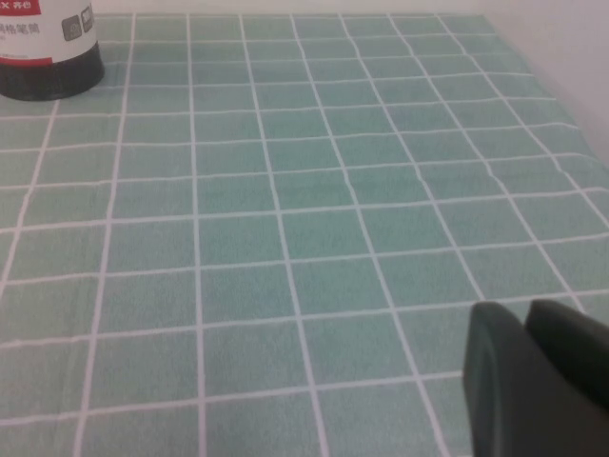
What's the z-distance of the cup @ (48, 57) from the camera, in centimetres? 37 centimetres
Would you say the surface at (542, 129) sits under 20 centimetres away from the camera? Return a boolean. false
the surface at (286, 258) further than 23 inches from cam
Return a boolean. false
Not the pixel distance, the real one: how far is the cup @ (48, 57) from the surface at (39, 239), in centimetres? 14 centimetres
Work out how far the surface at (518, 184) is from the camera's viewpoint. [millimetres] 356 millimetres
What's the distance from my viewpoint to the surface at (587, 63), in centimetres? 49 centimetres
